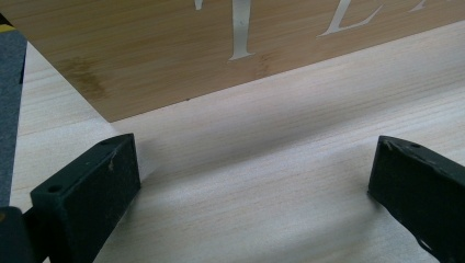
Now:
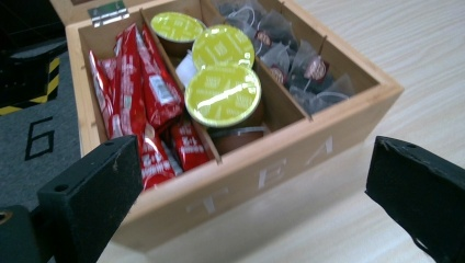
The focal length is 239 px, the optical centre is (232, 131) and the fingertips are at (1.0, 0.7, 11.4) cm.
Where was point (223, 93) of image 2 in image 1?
out of view
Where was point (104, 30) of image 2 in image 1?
out of view
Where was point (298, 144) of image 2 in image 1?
out of view
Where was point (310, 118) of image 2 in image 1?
out of view
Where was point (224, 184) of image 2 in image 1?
out of view
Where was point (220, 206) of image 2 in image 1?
[257, 50]
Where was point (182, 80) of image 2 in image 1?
out of view
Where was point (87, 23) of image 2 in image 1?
out of view
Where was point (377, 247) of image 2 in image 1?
out of view
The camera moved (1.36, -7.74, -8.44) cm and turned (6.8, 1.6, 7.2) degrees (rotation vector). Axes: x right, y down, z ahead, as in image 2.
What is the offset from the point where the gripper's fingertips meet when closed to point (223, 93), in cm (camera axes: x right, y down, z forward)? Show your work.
Same point in image 1: out of view, so can't triangulate
Depth by eye ~ 16.8 cm
Right of the camera = (x - centre x) * depth / focal length = (223 - 232) * 16.8 / 239 = -0.6 cm
Down from the camera = (y - centre y) * depth / focal length = (93 - 131) * 16.8 / 239 = -2.7 cm
Offset = (right, down, depth) - fingertips = (-0.6, -2.7, 16.8) - (1.0, 0.7, 11.4) = (-1.6, -3.4, 5.4) cm
Between the fingers? no
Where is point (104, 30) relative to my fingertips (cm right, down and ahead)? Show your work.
Same point in image 1: out of view, so can't triangulate
Depth by eye ~ 26.1 cm
Right of the camera ~ -14.1 cm
Down from the camera ~ -11.2 cm
Offset = (right, down, depth) - fingertips = (-14.1, -11.2, 26.1) - (1.0, 0.7, 11.4) = (-15.1, -11.9, 14.7) cm
Between the fingers? no
